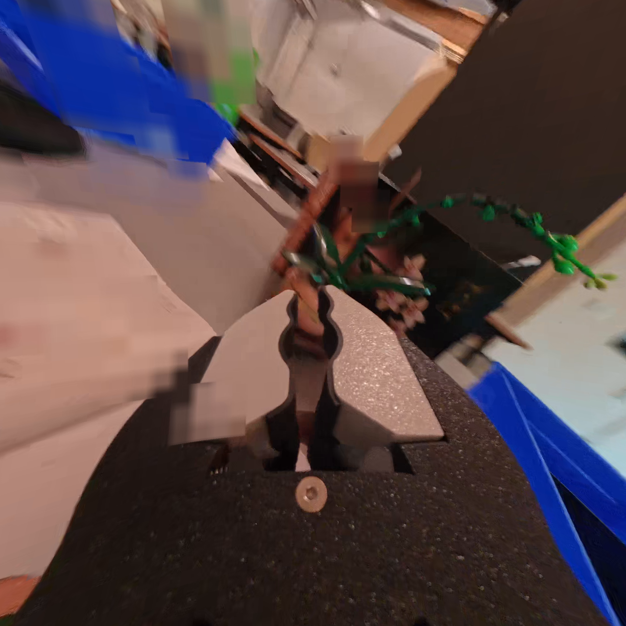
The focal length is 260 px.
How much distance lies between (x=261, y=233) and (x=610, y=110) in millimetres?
515

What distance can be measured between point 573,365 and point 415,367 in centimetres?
496.6

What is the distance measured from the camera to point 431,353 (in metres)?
0.31

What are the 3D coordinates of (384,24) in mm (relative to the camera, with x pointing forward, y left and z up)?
(3968, -1081, 4352)

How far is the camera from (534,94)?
36.4cm

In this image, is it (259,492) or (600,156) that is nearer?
(259,492)

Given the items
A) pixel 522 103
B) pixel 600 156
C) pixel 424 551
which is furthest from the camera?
pixel 522 103

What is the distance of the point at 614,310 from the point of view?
3363mm

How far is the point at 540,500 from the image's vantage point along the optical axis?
0.14m

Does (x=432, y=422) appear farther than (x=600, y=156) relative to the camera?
No

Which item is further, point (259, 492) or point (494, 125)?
point (494, 125)

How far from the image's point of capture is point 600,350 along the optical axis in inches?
134.19

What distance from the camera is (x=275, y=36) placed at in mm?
4613

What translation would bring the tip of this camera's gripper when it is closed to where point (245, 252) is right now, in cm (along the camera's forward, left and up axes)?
(25.5, 10.0, 8.1)

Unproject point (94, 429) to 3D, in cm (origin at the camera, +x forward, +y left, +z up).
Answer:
(13.7, 11.4, -6.1)

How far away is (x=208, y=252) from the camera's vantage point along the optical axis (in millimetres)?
333

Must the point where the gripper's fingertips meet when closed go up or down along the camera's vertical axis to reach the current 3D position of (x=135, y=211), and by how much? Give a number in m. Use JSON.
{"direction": "up", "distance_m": 0.108}

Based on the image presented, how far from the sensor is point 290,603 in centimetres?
3.8

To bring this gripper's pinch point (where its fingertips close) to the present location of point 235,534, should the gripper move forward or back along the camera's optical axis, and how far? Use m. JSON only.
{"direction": "back", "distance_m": 0.099}

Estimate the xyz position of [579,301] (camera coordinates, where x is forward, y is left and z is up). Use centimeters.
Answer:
(349.6, -355.2, 15.4)

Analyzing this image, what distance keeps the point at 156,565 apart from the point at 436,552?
0.04m

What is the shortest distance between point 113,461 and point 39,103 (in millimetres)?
478

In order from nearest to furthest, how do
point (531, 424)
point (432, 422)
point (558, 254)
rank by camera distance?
point (432, 422) < point (558, 254) < point (531, 424)

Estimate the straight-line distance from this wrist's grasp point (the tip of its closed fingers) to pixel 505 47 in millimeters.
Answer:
523

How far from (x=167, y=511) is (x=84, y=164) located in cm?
42.0

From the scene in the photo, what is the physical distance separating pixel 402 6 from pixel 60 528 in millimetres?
5803

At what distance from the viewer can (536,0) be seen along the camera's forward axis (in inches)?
14.62
